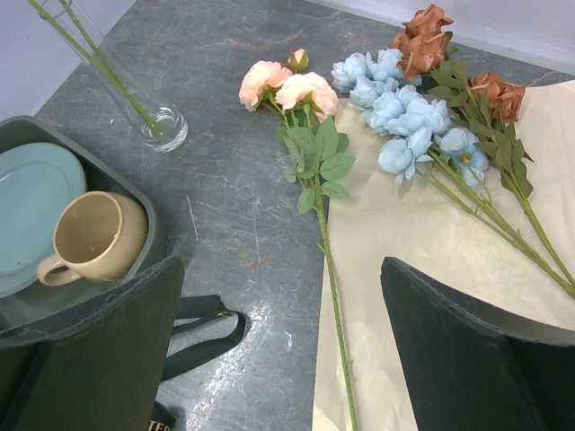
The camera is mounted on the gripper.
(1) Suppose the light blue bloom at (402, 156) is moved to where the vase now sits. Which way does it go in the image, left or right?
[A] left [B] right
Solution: [A]
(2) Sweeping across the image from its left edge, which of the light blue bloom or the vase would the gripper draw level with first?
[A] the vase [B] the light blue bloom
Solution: [A]
